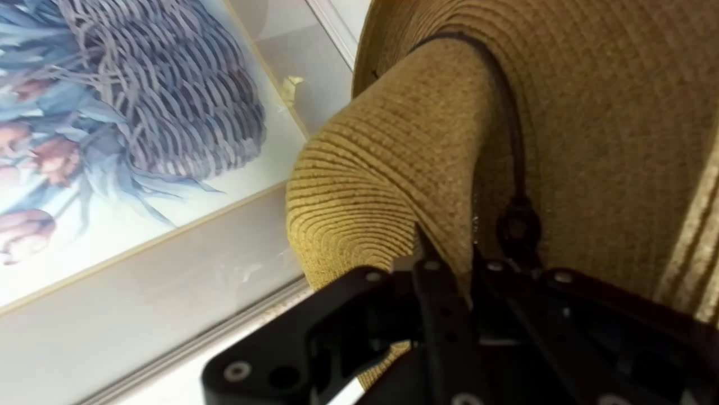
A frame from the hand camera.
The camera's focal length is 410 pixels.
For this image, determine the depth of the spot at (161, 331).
0.357 m.

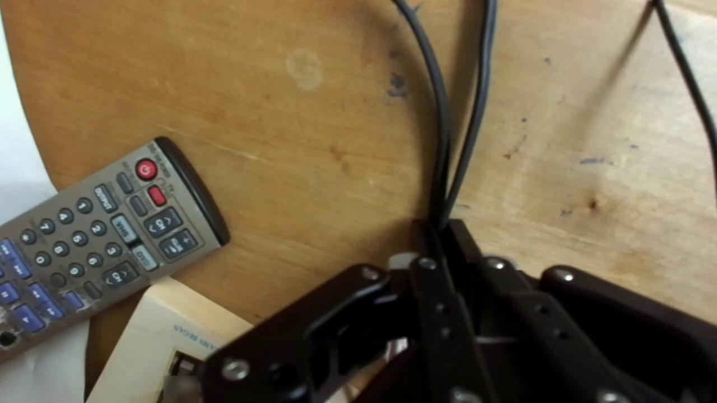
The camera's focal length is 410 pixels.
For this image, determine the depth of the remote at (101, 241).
0.167 m.

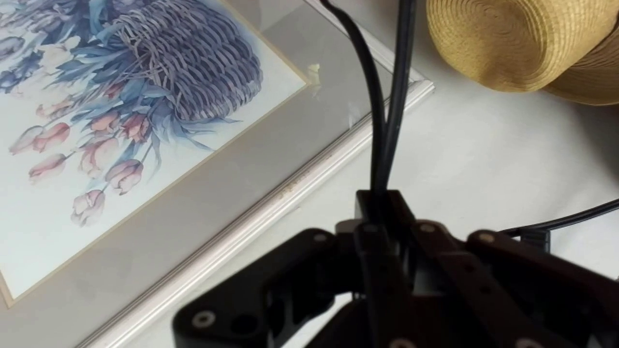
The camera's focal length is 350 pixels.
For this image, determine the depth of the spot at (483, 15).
0.329 m.

